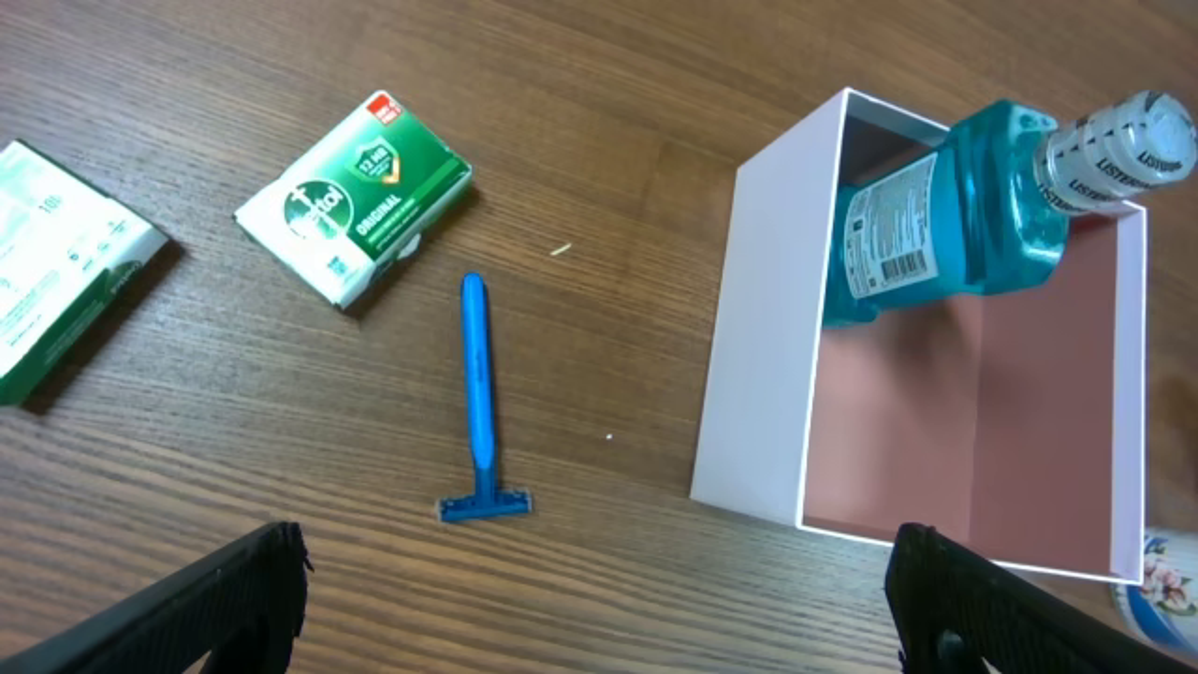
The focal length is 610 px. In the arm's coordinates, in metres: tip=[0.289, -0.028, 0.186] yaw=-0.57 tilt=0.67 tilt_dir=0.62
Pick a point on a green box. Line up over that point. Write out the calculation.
Green box: at (339, 216)
Where the gripper would land: (475, 475)
Gap right in the picture ≈ -0.064 m
Gap up in the picture ≈ 0.109 m
Picture right, in the arm's axes = (cos(yaw), sin(yaw)) = (cos(-0.57), sin(-0.57)) = (0.842, -0.540)
Picture up, in the arm's axes = (-sin(yaw), cos(yaw)) = (0.540, 0.842)
Move = gap right * picture right + gap up * picture up = -0.064 * (0.842, -0.540) + 0.109 * (0.540, 0.842) = (0.005, 0.126) m
Target = tip + move = (0.289, -0.028) + (0.005, 0.126) = (0.294, 0.098) m
Distance to move = sqrt(0.005^2 + 0.126^2) = 0.126 m
Lined up to begin with (within 0.02 m)? 0.126 >= 0.02, so no
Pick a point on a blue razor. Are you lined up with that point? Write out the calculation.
Blue razor: at (493, 502)
Where the gripper would land: (475, 475)
Gap right in the picture ≈ 0.008 m
Gap up in the picture ≈ -0.013 m
Picture right, in the arm's axes = (cos(yaw), sin(yaw)) = (cos(-0.57), sin(-0.57)) = (0.842, -0.540)
Picture up, in the arm's axes = (-sin(yaw), cos(yaw)) = (0.540, 0.842)
Move = gap right * picture right + gap up * picture up = 0.008 * (0.842, -0.540) + (-0.013) * (0.540, 0.842) = (0.000, -0.015) m
Target = tip + move = (0.289, -0.028) + (0.000, -0.015) = (0.289, -0.043) m
Distance to move = sqrt(0.000^2 + (-0.015)^2) = 0.015 m
Lined up (within 0.02 m)? 0.015 < 0.02, so yes
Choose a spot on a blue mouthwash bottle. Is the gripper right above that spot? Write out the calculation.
Blue mouthwash bottle: at (949, 227)
Where the gripper would land: (475, 475)
Gap right in the picture ≈ 0.184 m
Gap up in the picture ≈ 0.107 m
Picture right, in the arm's axes = (cos(yaw), sin(yaw)) = (cos(-0.57), sin(-0.57)) = (0.842, -0.540)
Picture up, in the arm's axes = (-sin(yaw), cos(yaw)) = (0.540, 0.842)
Move = gap right * picture right + gap up * picture up = 0.184 * (0.842, -0.540) + 0.107 * (0.540, 0.842) = (0.213, -0.009) m
Target = tip + move = (0.289, -0.028) + (0.213, -0.009) = (0.502, -0.037) m
Distance to move = sqrt(0.213^2 + (-0.009)^2) = 0.213 m
Lined up (within 0.02 m)? 0.213 >= 0.02, so no
